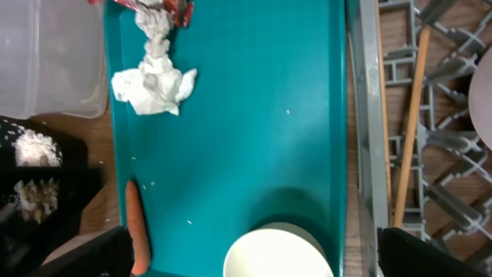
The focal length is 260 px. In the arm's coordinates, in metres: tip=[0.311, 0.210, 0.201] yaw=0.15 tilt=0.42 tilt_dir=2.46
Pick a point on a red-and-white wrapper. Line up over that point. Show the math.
Red-and-white wrapper: at (180, 11)
Where the gripper would land: (312, 154)
Gap right in the picture ≈ -0.155 m
Gap up in the picture ≈ 0.164 m
Picture right, in the arm's axes = (cos(yaw), sin(yaw)) = (cos(0.15), sin(0.15)) = (0.989, 0.149)
Picture up, in the arm's axes = (-sin(yaw), cos(yaw)) = (-0.149, 0.989)
Move = gap right × picture right + gap up × picture up = -0.155 × (0.989, 0.149) + 0.164 × (-0.149, 0.989) = (-0.178, 0.139) m
Target = tip + move = (0.311, 0.210) + (-0.178, 0.139) = (0.133, 0.349) m
Distance to move = √((-0.178)² + 0.139²) = 0.226 m
Lined up before the move (within 0.02 m)? 0.226 ≥ 0.02, so no
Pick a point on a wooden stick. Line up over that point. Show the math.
Wooden stick: at (409, 129)
Where the gripper would land: (312, 154)
Gap right in the picture ≈ 0.088 m
Gap up in the picture ≈ 0.032 m
Picture right, in the arm's axes = (cos(yaw), sin(yaw)) = (cos(0.15), sin(0.15)) = (0.989, 0.149)
Picture up, in the arm's axes = (-sin(yaw), cos(yaw)) = (-0.149, 0.989)
Move = gap right × picture right + gap up × picture up = 0.088 × (0.989, 0.149) + 0.032 × (-0.149, 0.989) = (0.082, 0.045) m
Target = tip + move = (0.311, 0.210) + (0.082, 0.045) = (0.393, 0.255) m
Distance to move = √(0.082² + 0.045²) = 0.094 m
Lined up before the move (within 0.02 m)? 0.094 ≥ 0.02, so no
